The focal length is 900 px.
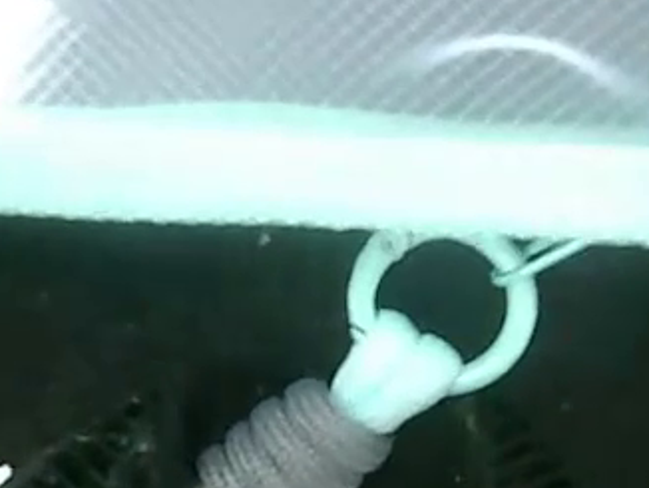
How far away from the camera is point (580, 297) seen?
0.12 m

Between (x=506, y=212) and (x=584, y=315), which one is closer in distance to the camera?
(x=506, y=212)

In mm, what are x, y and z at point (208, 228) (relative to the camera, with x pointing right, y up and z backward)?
(-15, 2, -119)

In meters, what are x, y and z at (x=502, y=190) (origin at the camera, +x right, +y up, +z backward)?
(0.018, 0.005, -0.094)

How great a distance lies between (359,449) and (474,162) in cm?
4.1

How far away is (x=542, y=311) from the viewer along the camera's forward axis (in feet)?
0.41

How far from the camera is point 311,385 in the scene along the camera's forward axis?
117 mm

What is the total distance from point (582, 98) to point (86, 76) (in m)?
0.06

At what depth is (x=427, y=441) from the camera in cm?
12.8

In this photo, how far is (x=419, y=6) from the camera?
11.3 centimetres

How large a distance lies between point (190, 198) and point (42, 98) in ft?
0.10

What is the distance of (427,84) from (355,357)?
3.5 cm

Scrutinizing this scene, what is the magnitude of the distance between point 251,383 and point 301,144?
0.04 meters

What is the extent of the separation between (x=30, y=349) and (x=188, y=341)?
0.072 ft

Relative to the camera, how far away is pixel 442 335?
0.12m

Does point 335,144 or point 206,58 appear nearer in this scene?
point 335,144

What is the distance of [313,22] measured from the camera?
11.3cm

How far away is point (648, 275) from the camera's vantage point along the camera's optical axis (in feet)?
0.41

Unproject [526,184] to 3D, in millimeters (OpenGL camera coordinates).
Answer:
(20, 6, -95)

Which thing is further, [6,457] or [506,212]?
[6,457]

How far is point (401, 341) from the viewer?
114mm
